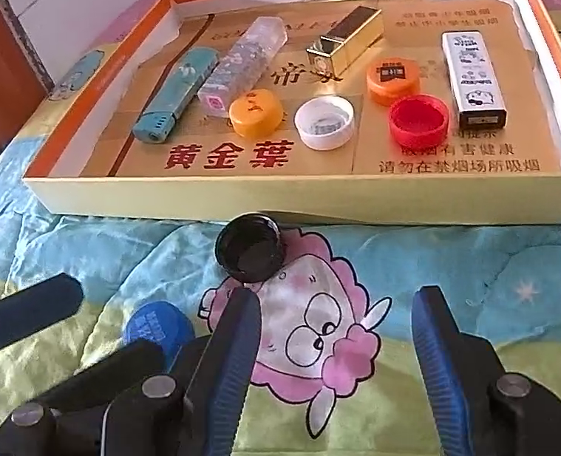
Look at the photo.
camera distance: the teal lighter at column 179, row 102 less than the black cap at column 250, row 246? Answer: no
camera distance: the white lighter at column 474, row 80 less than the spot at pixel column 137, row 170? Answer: yes
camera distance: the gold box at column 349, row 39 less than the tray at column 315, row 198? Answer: no
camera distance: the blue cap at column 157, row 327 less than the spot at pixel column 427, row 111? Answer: yes
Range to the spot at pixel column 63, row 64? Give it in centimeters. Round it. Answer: 40 centimeters
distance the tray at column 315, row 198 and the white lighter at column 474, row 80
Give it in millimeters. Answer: 113 millimeters
